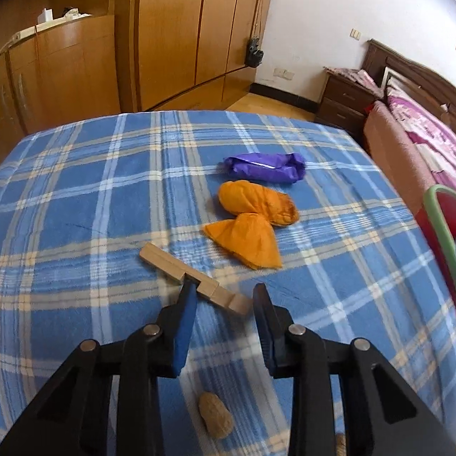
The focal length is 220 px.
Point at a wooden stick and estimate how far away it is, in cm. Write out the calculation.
Location: (159, 259)
Edges: (140, 249), (249, 311)
Size in the image = √((249 - 140)² + (311 - 249)²) = 125 px
Actual size ≈ 7.7 cm
Depth = focal length · actual size / size in the image = 220 · 7.7 / 125 = 13.6 cm
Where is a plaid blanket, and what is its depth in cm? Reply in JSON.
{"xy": [70, 211], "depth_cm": 14.8}
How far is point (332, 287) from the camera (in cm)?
14.2
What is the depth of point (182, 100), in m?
0.856
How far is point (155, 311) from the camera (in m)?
0.118
